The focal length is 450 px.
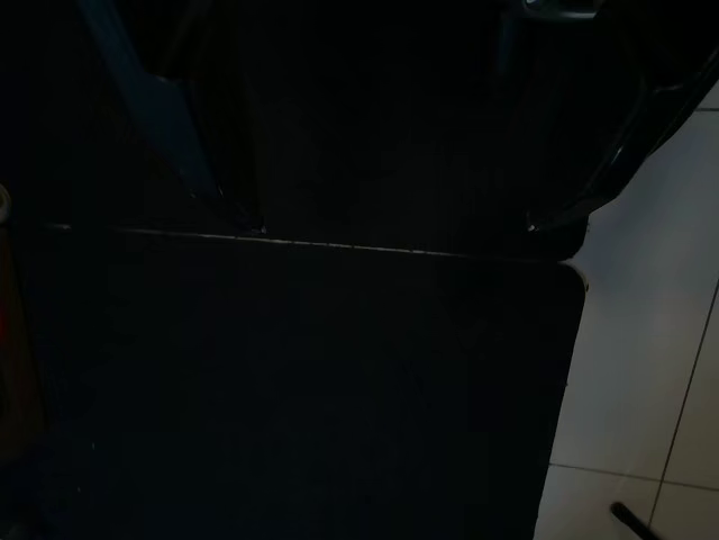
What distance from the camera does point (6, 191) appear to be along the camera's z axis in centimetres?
75.4

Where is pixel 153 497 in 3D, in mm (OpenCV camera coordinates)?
(-418, 444, 893)

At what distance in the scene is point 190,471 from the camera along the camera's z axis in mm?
861

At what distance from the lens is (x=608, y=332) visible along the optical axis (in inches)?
26.46

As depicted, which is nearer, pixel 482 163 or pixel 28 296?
pixel 482 163

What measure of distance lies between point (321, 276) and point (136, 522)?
2.233ft

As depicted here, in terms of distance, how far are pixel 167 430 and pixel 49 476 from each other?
1.055 feet

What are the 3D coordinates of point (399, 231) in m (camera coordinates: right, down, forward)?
(0.060, -0.071, 0.682)

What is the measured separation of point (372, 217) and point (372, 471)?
0.45 meters

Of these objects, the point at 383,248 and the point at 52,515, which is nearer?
the point at 383,248

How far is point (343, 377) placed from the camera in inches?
29.86

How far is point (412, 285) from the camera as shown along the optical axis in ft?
2.29

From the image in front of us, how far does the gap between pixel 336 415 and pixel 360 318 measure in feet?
0.61

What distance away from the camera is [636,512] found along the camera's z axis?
2.442 feet

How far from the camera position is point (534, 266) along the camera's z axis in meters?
0.66

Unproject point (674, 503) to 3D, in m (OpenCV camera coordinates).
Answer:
(0.519, 0.372, 0.731)

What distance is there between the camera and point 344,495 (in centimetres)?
82.0

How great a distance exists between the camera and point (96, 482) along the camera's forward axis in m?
0.91

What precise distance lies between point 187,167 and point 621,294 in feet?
2.34

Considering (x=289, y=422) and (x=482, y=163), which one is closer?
(x=482, y=163)

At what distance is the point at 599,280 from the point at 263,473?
2.202 ft
